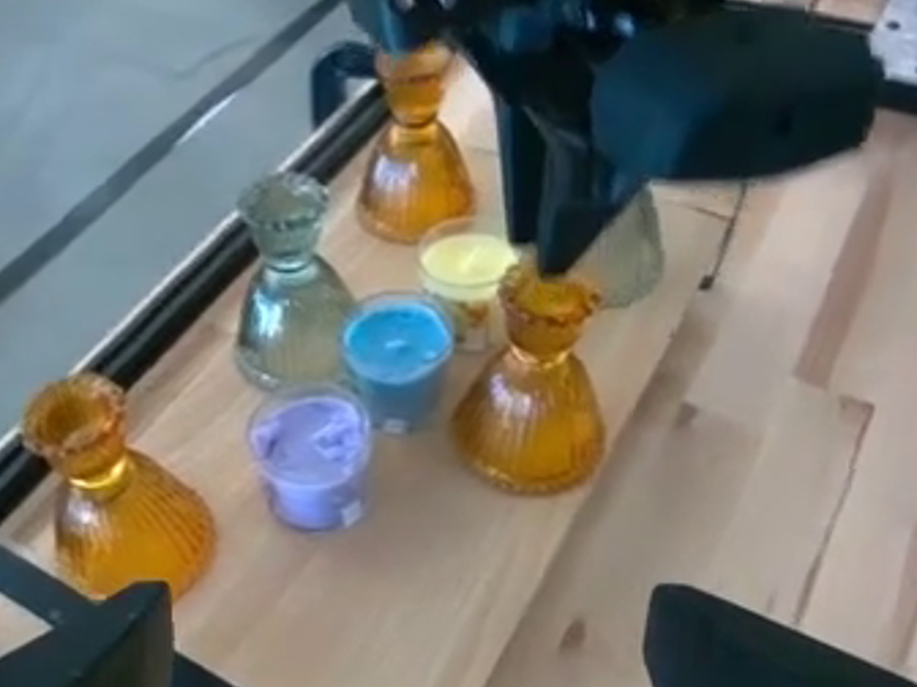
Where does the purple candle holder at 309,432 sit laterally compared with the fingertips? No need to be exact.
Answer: 2 cm left to line up with the purple candle holder at 309,432.
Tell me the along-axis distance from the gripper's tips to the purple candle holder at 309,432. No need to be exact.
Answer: About 26 cm.
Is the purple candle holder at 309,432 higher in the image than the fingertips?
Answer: Yes.
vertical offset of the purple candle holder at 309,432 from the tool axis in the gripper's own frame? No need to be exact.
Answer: For the arm to point straight at the purple candle holder at 309,432, its up/down shift in the tool frame is 6 cm down.
